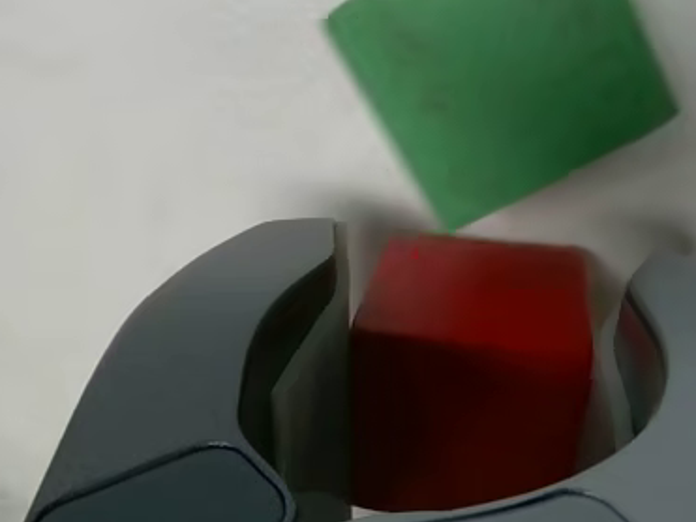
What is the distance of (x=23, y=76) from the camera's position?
16.4cm

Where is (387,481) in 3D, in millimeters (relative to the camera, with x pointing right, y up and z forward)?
(7, -37, 122)

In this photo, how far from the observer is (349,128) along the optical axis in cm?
15.1

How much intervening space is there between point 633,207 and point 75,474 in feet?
0.375

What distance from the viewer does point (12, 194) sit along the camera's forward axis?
0.178 meters

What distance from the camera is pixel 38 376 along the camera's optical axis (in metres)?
0.204

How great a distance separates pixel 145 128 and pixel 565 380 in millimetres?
104

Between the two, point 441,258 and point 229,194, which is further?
point 229,194

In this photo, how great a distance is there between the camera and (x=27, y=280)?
0.188 meters

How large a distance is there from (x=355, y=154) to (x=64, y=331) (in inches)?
3.80

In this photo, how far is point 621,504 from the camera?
0.205 ft

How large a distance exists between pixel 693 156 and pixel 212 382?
0.101 metres

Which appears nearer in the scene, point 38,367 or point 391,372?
point 391,372

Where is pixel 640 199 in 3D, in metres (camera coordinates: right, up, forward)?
(0.056, 0.011, 0.143)

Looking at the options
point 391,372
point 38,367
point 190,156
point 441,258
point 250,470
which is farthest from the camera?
point 38,367

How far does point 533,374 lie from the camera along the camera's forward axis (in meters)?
0.111

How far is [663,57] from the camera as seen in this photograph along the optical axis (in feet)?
0.432

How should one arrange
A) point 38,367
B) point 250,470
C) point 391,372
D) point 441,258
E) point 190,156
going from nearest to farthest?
point 250,470 → point 391,372 → point 441,258 → point 190,156 → point 38,367

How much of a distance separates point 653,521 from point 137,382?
0.181 ft

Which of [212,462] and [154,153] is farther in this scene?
[154,153]

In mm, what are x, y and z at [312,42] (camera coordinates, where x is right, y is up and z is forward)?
(-7, 42, 145)

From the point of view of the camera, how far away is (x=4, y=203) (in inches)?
7.08
